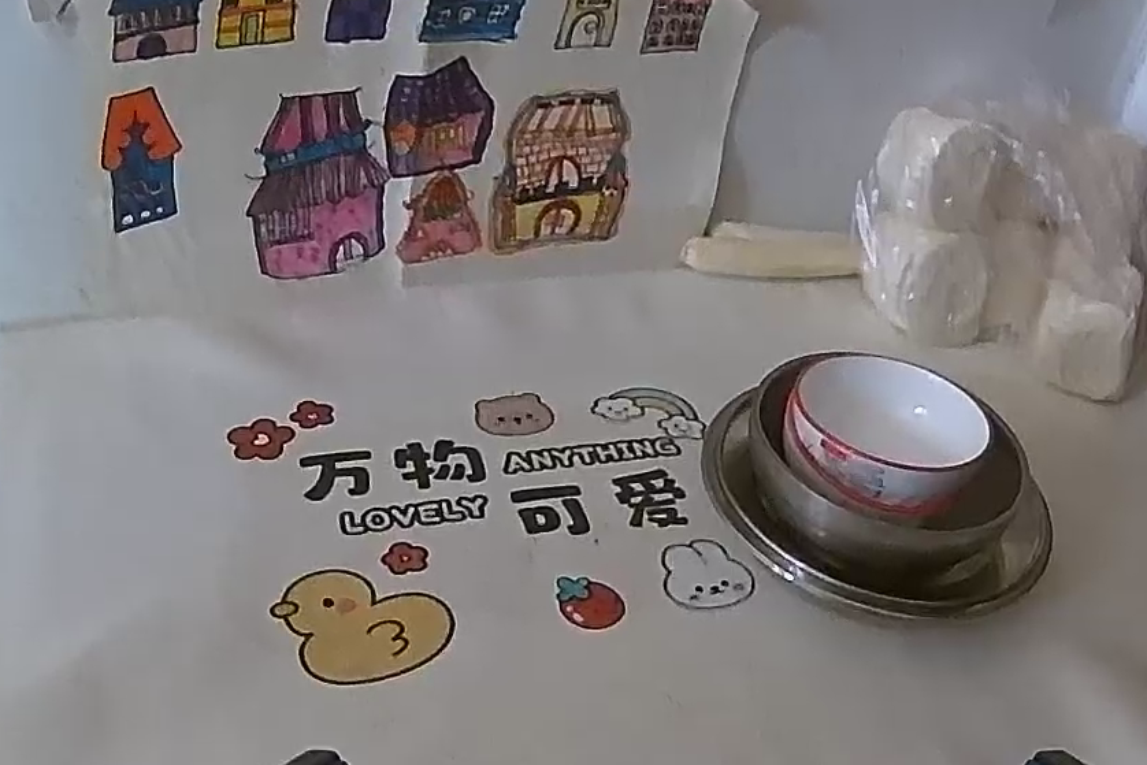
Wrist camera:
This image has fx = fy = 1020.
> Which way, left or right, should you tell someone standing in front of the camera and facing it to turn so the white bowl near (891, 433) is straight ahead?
Left.
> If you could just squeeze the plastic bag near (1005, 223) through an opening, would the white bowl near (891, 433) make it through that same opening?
Yes.
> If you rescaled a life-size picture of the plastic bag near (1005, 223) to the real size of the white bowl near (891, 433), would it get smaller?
Yes.
